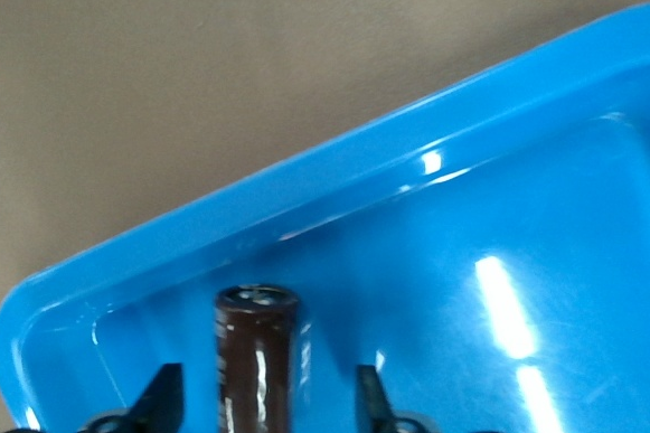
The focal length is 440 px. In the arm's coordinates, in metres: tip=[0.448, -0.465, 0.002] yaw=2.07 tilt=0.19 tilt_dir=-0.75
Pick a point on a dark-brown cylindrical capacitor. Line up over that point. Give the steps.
Dark-brown cylindrical capacitor: pixel (255, 313)
Going straight down, the gripper lands at: (268, 399)
Offset right in the image ≈ 0.003 m
Offset up in the image ≈ 0.042 m
Image right, in the arm's axes = (cos(yaw), sin(yaw)) = (cos(2.07), sin(2.07)) = (-0.479, 0.878)
Image up, in the arm's axes = (-sin(yaw), cos(yaw)) = (-0.878, -0.479)
Move = offset right * image right + offset up * image up = 0.003 * (-0.479, 0.878) + 0.042 * (-0.878, -0.479) = (-0.038, -0.017) m
Goal = tip + move = (0.448, -0.465) + (-0.038, -0.017) = (0.410, -0.482) m
Distance to move = sqrt((-0.038)^2 + (-0.017)^2) = 0.042 m
Lined up already (within 0.02 m)? 0.042 >= 0.02, so no
